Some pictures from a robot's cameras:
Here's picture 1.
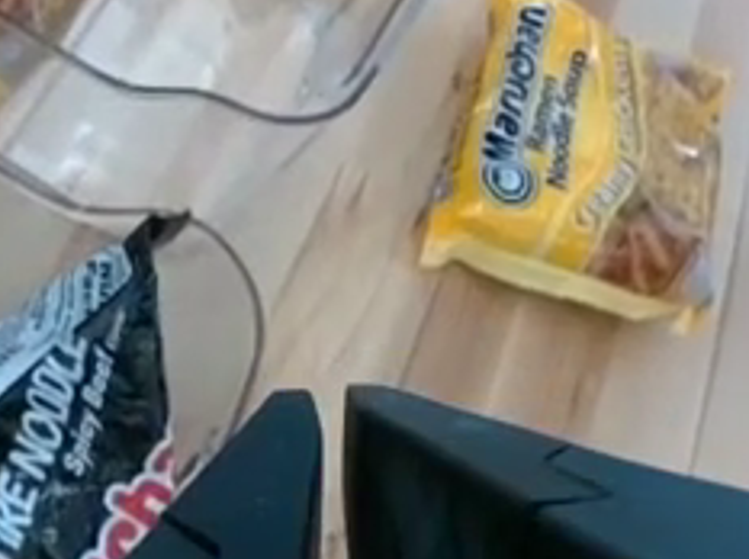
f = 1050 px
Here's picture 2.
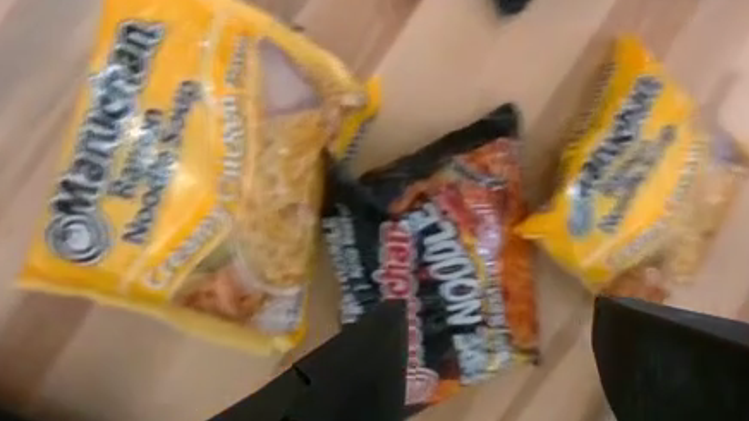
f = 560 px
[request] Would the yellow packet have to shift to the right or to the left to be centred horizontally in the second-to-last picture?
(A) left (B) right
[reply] A
